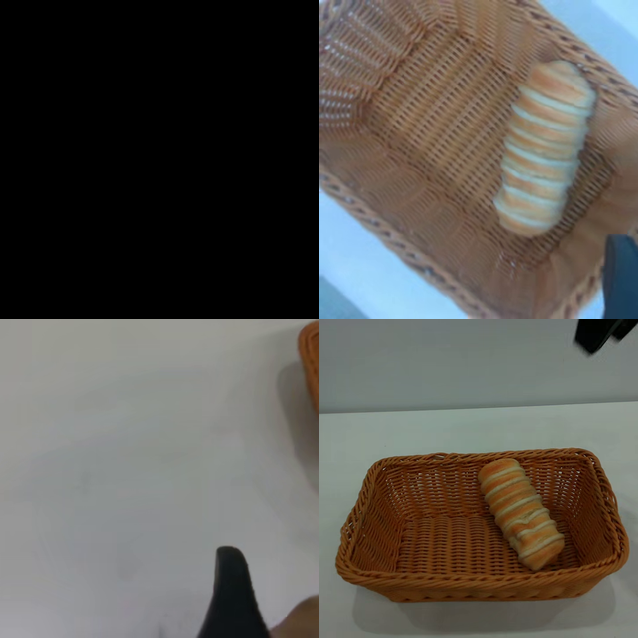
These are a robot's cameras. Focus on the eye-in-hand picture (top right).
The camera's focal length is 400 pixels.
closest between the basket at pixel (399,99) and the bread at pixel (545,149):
bread
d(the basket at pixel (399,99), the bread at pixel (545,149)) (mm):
162
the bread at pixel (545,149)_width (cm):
6
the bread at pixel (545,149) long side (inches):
6
